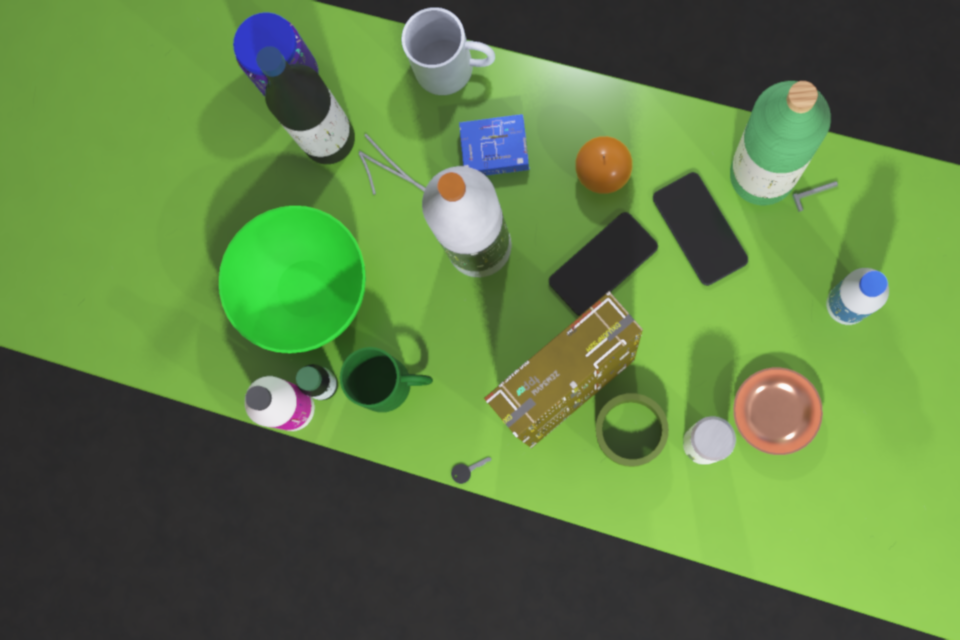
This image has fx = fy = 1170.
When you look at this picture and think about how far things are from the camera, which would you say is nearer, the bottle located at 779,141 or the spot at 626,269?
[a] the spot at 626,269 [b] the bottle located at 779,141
b
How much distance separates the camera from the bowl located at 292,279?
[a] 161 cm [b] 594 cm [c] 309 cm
a
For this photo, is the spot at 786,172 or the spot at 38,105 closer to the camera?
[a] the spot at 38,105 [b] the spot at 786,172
b
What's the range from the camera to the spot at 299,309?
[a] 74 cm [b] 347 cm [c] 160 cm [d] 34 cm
c
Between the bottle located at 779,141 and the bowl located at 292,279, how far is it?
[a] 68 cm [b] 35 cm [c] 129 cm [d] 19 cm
a
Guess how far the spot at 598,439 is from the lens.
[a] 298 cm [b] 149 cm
b
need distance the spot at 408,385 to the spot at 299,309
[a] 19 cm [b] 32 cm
a
